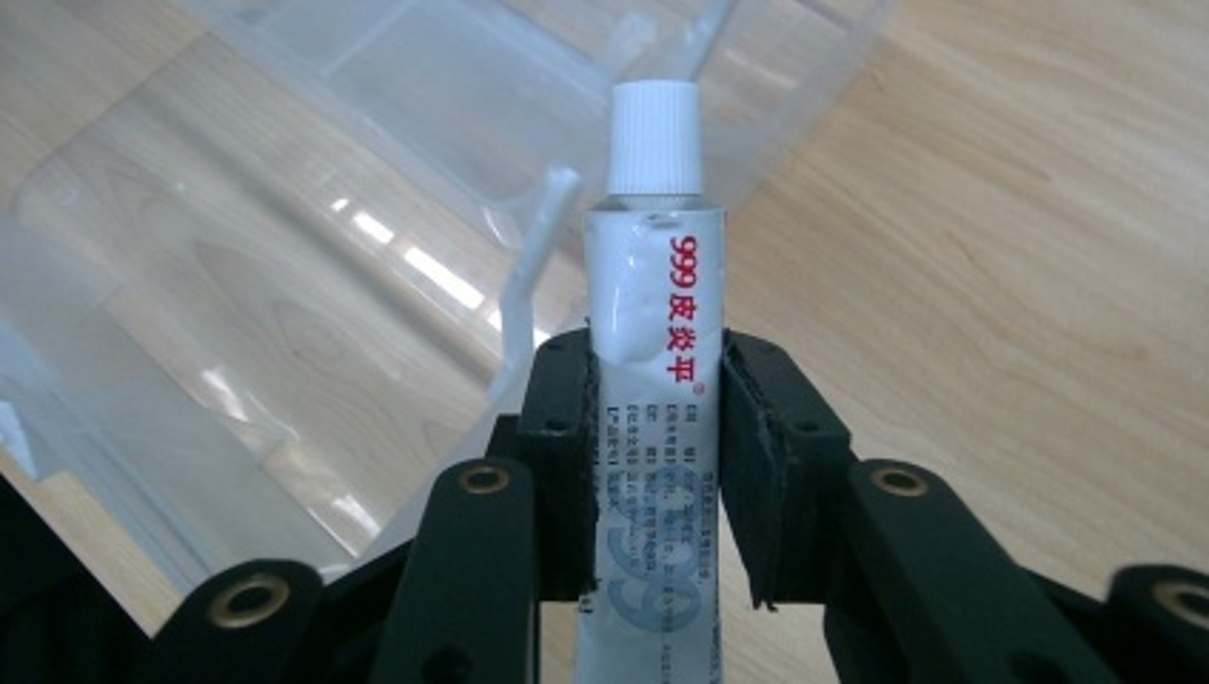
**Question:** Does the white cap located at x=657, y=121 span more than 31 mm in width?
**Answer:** No.

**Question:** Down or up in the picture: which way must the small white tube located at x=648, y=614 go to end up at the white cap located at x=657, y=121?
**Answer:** Up.

